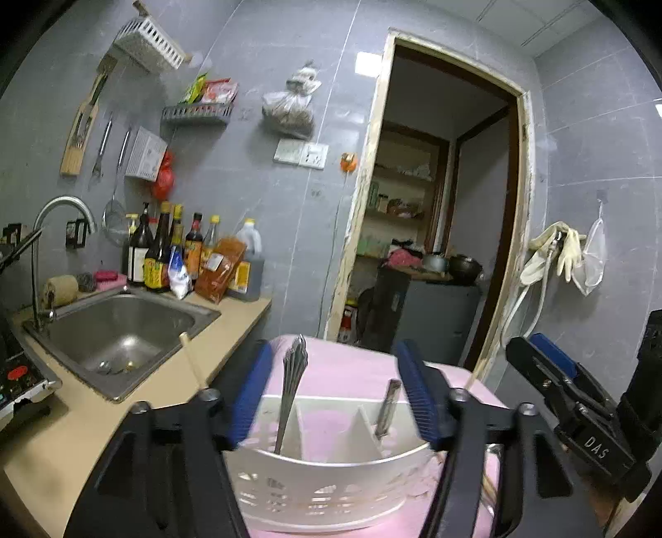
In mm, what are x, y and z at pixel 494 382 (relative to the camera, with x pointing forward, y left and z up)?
(941, -758, -483)

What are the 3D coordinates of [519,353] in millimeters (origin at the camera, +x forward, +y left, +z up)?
(118, -112, -45)

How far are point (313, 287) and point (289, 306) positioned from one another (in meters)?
0.107

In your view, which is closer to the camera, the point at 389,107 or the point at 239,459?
the point at 239,459

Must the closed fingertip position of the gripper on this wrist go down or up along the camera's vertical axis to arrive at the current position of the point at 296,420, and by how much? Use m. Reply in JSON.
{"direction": "down", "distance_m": 0.078}

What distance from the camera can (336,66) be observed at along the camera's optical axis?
2.339 feet

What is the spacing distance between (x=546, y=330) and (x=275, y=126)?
49.29 inches

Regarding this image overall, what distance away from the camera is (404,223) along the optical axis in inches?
84.75

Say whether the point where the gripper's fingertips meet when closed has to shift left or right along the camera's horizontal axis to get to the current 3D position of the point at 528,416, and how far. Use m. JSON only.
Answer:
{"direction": "right", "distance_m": 0.068}

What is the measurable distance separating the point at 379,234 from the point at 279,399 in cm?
208.9

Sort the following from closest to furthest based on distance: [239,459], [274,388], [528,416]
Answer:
[528,416] < [239,459] < [274,388]

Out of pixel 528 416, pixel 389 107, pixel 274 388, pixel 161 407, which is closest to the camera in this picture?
pixel 528 416

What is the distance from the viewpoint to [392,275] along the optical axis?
147.9 cm

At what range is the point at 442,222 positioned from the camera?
78.26 inches

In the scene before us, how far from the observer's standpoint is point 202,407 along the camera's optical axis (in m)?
0.066

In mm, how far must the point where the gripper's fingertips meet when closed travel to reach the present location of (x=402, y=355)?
38

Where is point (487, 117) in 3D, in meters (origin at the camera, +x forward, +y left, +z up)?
(1.289, -1.110, 1.160)

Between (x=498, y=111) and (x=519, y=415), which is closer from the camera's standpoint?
(x=519, y=415)

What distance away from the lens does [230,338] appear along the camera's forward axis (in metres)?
0.502

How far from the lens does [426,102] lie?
1.610 meters

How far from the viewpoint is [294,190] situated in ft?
2.618

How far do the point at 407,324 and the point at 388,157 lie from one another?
1544 millimetres

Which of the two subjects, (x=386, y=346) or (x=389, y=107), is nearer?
(x=386, y=346)

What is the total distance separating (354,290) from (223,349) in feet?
5.858

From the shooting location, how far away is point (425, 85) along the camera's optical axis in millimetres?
1376

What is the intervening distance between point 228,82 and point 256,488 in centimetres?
109.2

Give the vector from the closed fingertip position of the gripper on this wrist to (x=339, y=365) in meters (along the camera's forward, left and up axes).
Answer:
(0.353, -0.013, -0.136)
